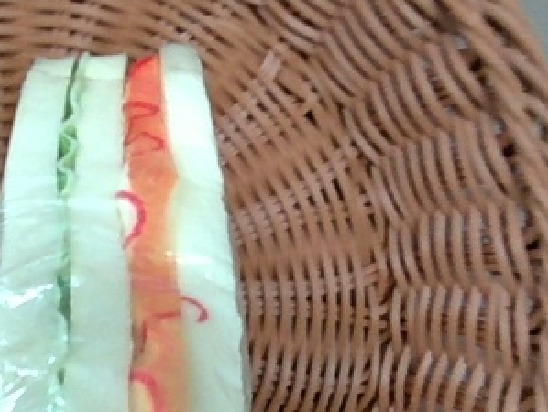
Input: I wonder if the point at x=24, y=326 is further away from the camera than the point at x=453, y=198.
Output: No
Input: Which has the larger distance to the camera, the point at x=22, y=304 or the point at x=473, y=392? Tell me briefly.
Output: The point at x=473, y=392, by depth.
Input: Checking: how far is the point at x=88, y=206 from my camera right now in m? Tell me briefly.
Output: Around 0.142 m.
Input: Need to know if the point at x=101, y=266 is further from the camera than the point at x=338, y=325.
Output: No
